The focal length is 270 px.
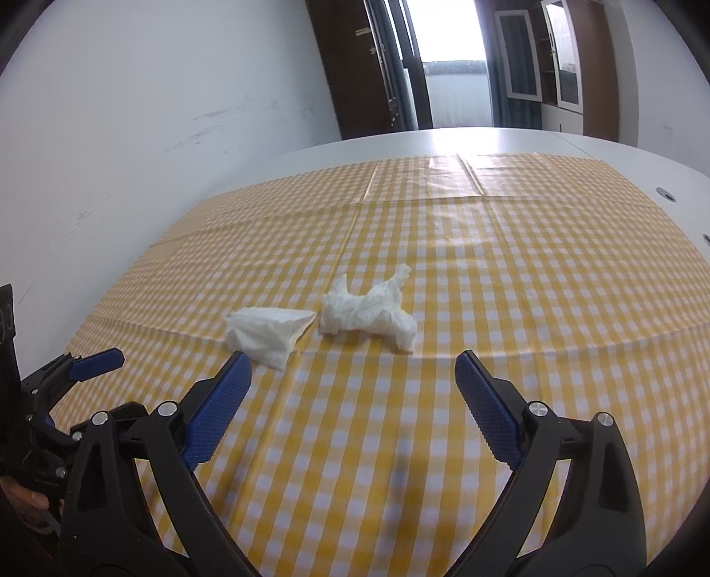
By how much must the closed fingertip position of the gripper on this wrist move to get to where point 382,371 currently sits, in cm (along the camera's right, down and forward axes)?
(2.1, 3.2, 7.0)

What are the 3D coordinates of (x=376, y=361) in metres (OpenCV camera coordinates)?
(0.018, 0.062, 0.208)

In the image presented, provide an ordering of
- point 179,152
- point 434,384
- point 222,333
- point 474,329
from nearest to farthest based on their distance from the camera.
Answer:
point 434,384, point 474,329, point 222,333, point 179,152

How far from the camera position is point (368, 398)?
0.605 ft

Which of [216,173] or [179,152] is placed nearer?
[179,152]

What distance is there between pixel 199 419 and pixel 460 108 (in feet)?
11.74

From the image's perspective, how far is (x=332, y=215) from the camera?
0.42 m

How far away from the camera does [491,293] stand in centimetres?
23.1

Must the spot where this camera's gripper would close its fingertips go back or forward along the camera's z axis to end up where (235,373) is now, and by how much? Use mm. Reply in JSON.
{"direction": "back", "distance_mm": 34}

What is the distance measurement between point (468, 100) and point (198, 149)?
309.2 centimetres

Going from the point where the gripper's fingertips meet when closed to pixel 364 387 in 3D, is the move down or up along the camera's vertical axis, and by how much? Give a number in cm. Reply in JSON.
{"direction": "down", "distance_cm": 4.1}

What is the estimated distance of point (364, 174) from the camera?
55.1 cm

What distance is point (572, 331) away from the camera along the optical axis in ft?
0.57

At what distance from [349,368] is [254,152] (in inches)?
47.30

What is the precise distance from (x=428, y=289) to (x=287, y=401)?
0.531ft

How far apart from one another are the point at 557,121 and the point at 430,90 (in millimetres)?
1570

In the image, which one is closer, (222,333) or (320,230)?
(222,333)

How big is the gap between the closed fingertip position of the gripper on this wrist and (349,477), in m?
0.09

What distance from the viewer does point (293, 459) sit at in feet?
0.52

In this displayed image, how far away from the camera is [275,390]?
0.673 ft

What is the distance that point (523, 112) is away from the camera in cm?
212.4

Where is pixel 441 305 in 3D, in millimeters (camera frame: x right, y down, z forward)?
(79, 21, 236)

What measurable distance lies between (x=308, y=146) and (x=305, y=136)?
0.224ft

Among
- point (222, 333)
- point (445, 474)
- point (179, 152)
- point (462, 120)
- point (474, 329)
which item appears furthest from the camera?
point (462, 120)

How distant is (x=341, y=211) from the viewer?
42.7 centimetres

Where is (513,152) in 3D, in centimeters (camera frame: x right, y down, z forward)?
(38.8, -31.5, 52.2)

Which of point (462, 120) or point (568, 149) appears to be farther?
point (462, 120)
